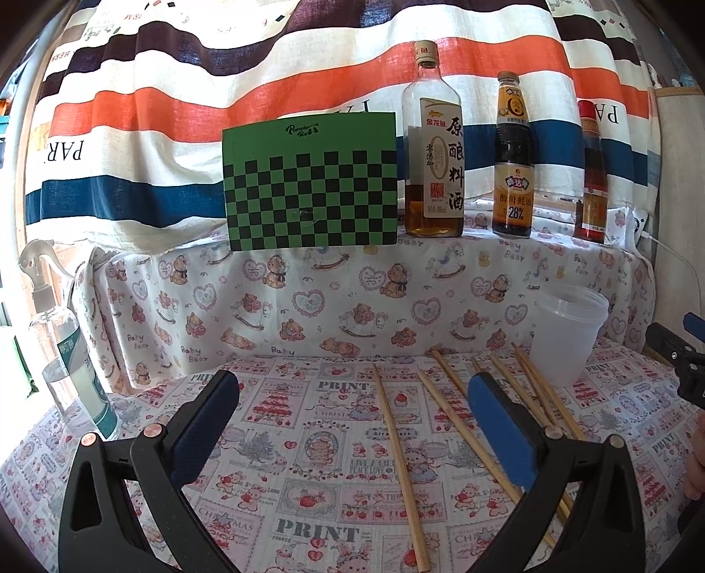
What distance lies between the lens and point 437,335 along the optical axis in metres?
0.315

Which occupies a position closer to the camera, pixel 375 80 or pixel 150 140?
pixel 150 140

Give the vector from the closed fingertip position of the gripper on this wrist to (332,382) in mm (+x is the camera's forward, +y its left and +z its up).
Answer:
(156, 20, -62)

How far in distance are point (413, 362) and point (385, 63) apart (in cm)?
40.4

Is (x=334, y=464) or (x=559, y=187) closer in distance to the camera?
(x=334, y=464)

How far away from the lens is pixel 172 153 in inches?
10.32

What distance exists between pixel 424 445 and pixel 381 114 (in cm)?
29.5

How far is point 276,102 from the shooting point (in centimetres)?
27.7

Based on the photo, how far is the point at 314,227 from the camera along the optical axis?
25.6 cm

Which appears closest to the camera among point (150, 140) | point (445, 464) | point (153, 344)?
point (445, 464)

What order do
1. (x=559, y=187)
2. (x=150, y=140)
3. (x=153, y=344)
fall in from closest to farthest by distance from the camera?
1. (x=150, y=140)
2. (x=559, y=187)
3. (x=153, y=344)

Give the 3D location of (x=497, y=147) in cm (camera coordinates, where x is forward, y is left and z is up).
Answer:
(29.0, -20.0, 20.0)

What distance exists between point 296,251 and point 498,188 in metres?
0.277

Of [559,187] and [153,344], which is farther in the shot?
[153,344]

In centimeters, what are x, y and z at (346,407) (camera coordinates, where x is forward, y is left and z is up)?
(24.8, 0.5, -11.0)

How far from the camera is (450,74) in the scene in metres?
0.255

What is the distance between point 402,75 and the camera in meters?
0.266

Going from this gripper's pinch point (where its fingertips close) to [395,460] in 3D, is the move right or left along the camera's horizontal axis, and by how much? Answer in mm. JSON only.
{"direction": "right", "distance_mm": 35}

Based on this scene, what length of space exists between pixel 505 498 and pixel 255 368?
299 mm

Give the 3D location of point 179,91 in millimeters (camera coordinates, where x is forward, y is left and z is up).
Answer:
(238, 238, 281)

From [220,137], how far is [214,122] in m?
0.029

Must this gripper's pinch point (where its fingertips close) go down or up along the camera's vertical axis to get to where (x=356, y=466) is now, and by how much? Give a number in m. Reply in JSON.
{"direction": "down", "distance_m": 0.099}

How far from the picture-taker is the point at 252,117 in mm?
278

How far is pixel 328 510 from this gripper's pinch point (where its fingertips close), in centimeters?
11.4

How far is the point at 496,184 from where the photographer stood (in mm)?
311

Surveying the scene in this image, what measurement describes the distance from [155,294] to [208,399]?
0.314 meters

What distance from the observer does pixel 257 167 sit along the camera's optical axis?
0.758ft
